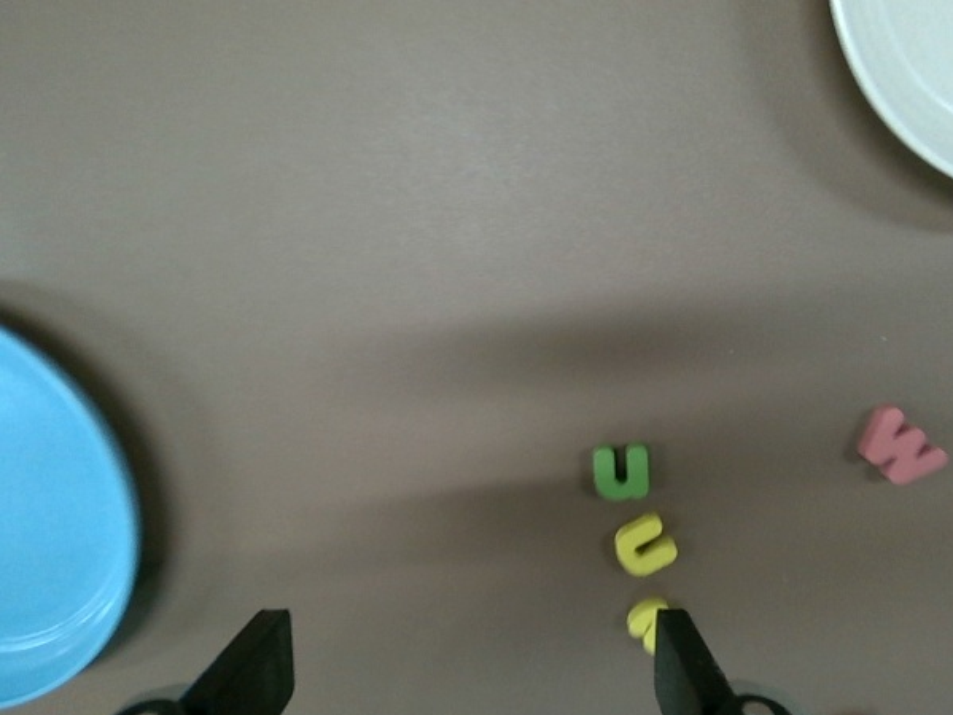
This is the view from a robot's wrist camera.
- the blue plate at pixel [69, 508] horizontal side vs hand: left
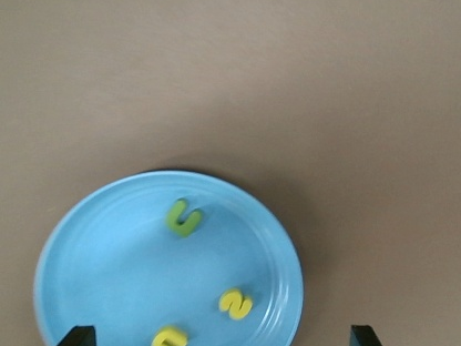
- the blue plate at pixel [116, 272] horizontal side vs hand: left
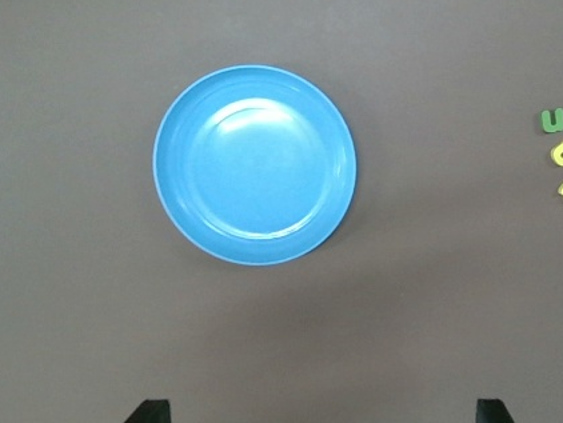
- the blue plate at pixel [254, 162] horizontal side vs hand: left
